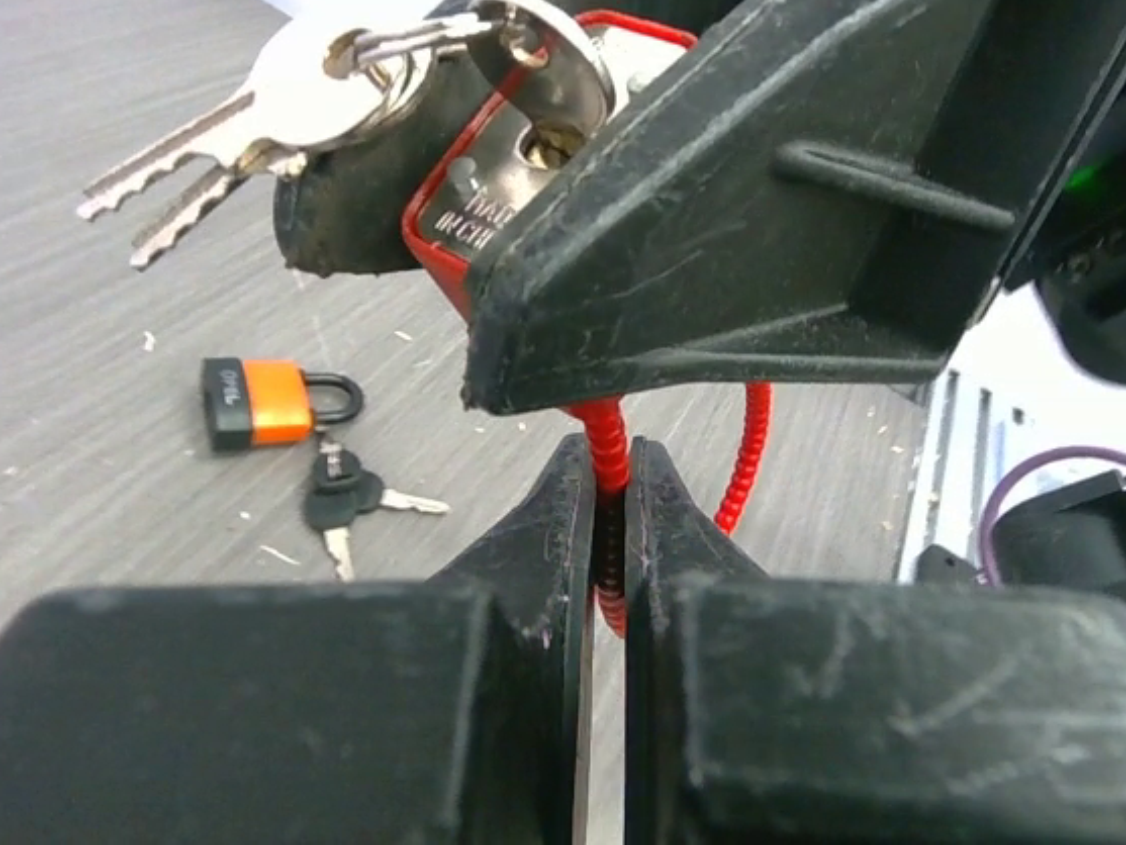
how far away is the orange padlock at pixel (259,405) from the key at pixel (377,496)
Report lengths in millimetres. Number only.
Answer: 68
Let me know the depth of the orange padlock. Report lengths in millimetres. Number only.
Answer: 362
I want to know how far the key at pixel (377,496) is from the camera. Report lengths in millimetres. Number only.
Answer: 370
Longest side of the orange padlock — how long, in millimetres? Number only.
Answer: 74
